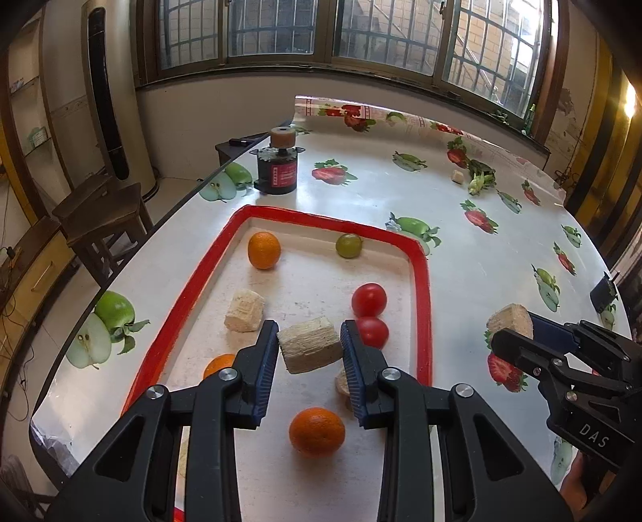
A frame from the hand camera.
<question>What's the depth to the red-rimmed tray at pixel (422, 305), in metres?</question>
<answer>About 0.207 metres from the camera.</answer>
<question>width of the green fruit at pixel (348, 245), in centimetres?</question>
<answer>About 2.9 centimetres, judging by the image.</answer>
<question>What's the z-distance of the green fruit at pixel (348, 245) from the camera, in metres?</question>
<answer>Roughly 0.251 metres from the viewpoint.</answer>
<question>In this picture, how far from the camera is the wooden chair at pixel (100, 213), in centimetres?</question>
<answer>About 75.2 centimetres.</answer>
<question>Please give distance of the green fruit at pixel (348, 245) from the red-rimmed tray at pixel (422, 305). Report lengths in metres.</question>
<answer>Roughly 0.096 metres.</answer>
